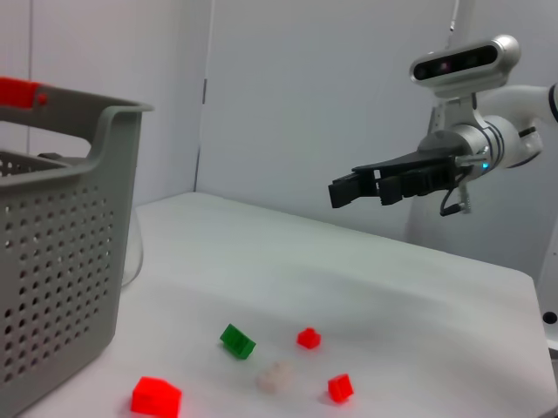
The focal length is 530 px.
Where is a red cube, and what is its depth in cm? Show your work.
Position in the image: (309, 339)
Endpoints: (301, 331), (316, 346)
Size in the image = sqrt((316 - 301)^2 + (346 - 331)^2) = 21 px
Physical size ≈ 1.8 cm
Depth = focal length * physical size / size in the image = 530 * 1.8 / 21 = 45.4 cm
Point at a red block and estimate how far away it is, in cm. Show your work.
Position in the image: (155, 396)
Endpoints: (132, 393), (180, 401)
Size in the image = sqrt((180 - 132)^2 + (401 - 393)^2) = 49 px
Physical size ≈ 3.2 cm
Depth = focal length * physical size / size in the image = 530 * 3.2 / 49 = 34.6 cm
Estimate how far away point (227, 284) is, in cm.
59.3
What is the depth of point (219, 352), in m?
0.451
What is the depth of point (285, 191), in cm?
95.2
